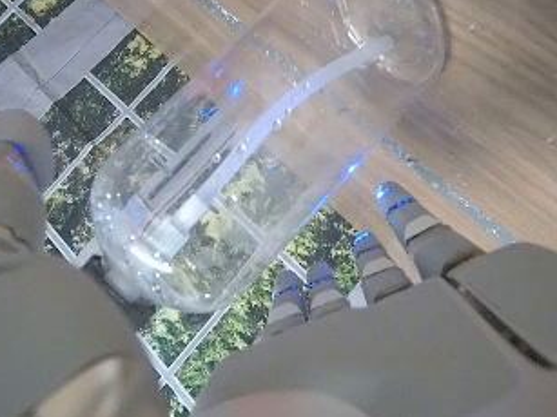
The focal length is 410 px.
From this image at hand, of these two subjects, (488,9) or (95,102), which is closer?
(488,9)

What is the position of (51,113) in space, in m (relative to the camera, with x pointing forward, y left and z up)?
(0.712, 0.369, 0.144)

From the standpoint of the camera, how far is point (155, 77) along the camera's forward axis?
69.4cm

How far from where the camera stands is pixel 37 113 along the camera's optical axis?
0.72 m

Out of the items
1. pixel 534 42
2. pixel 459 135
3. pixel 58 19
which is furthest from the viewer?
pixel 58 19

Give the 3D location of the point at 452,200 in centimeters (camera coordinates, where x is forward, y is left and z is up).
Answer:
(25.8, -11.6, 0.5)

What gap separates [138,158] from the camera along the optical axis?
145 mm

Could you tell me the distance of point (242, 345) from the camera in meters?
0.52

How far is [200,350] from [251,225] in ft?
1.39

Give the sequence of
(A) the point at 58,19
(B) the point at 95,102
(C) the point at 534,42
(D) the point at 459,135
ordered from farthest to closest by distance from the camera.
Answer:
(A) the point at 58,19
(B) the point at 95,102
(D) the point at 459,135
(C) the point at 534,42

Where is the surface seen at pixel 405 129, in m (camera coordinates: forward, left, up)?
(0.243, -0.079, 0.044)

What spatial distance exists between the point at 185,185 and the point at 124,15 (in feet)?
2.35

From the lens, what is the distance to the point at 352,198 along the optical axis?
1.432 ft

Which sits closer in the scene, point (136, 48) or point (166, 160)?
point (166, 160)

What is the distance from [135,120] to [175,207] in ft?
1.91

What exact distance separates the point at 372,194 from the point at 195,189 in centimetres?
26.8

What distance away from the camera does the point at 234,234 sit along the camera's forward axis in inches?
5.56

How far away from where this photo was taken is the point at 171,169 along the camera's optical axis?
0.457 feet

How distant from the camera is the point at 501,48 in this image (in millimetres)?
145

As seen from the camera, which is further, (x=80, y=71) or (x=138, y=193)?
(x=80, y=71)

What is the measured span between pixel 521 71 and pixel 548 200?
0.231ft

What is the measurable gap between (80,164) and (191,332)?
31.3 cm

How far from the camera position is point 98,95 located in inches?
27.75
